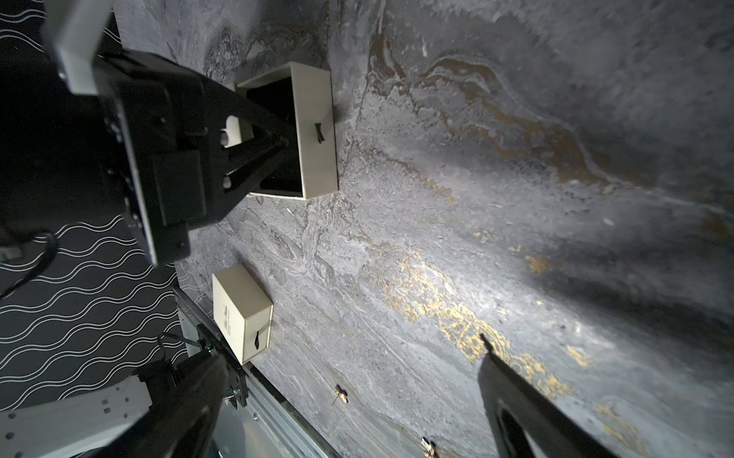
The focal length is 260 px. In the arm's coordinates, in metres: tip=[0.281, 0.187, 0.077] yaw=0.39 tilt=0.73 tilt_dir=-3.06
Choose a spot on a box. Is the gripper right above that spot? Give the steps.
Box: at (243, 306)
Spot straight below the gripper: (440, 292)
Offset right in the image ≈ -0.208 m
Offset up in the image ≈ -0.082 m
Image right, in the arm's axes = (cos(yaw), sin(yaw)) = (cos(0.39), sin(0.39)) = (0.925, 0.380)
Image up, in the arm's axes = (-sin(yaw), cos(yaw)) = (-0.380, 0.925)
Move = offset right · image right + offset up · image up = -0.208 · (0.925, 0.380) + (-0.082) · (-0.380, 0.925) = (-0.161, -0.155) m
Target = tip + move = (0.281, 0.187) + (-0.161, -0.155) = (0.120, 0.032) m
Length of the move = √((-0.161)² + (-0.155)²) = 0.223 m
Lined up (within 0.02 m)? 0.223 ≥ 0.02, so no
